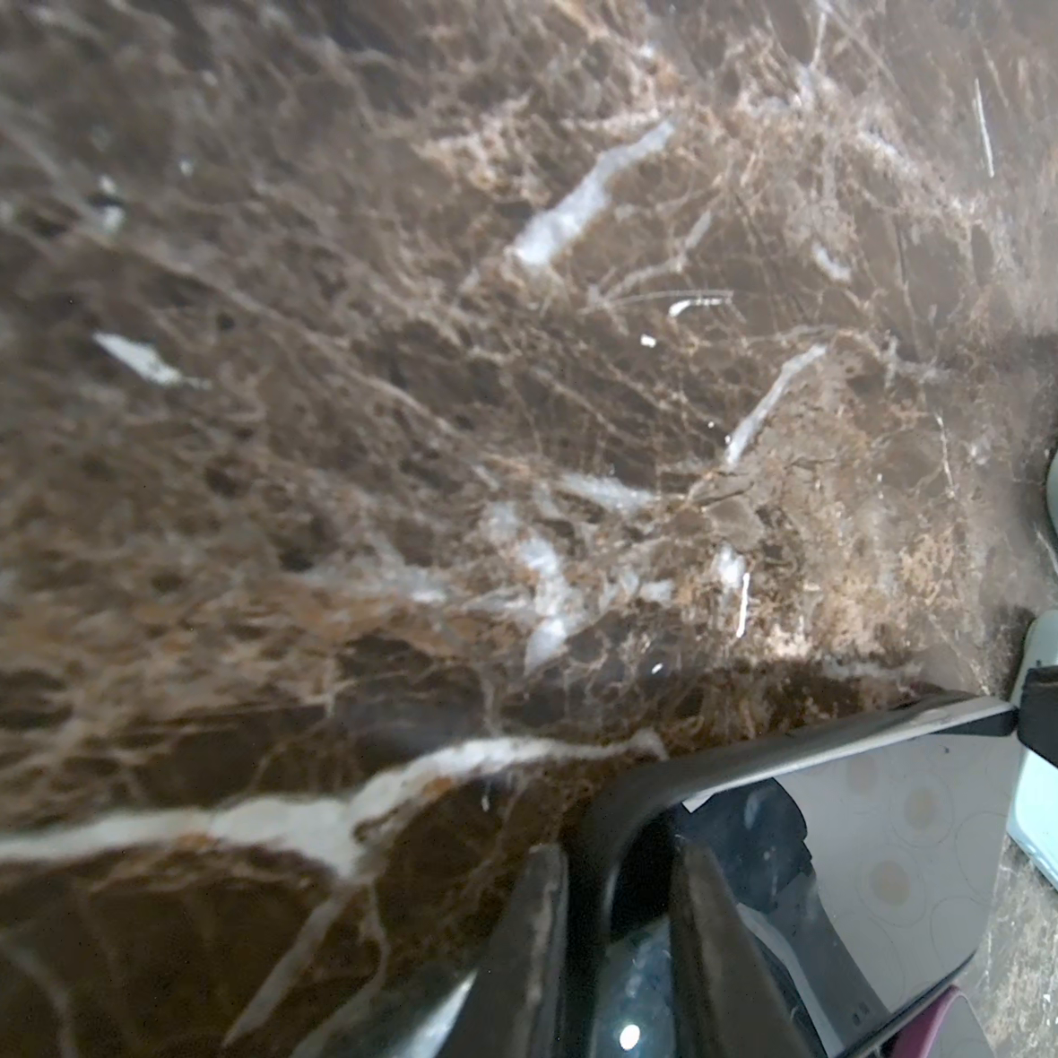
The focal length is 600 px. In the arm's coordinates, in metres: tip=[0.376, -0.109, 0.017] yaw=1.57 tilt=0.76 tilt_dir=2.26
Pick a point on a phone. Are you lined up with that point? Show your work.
Phone: pixel (848, 819)
Spot straight below the gripper: (611, 886)
Gap right in the picture: about 0.066 m
Gap up in the picture: about -0.009 m, ignoring height (the point only appears above the landing spot because of the viewpoint)
Picture right, in the arm's axes = (cos(yaw), sin(yaw)) = (cos(1.57), sin(1.57)) = (0.001, 1.000)
Picture up, in the arm's axes = (-sin(yaw), cos(yaw)) = (-1.000, 0.001)
Move = gap right * picture right + gap up * picture up = 0.066 * (0.001, 1.000) + (-0.009) * (-1.000, 0.001) = (0.009, 0.066) m
Goal = tip + move = (0.376, -0.109) + (0.009, 0.066) = (0.385, -0.043) m
Length of the move = sqrt(0.009^2 + 0.066^2) = 0.067 m
Lined up (within 0.02 m)? 0.067 >= 0.02, so no
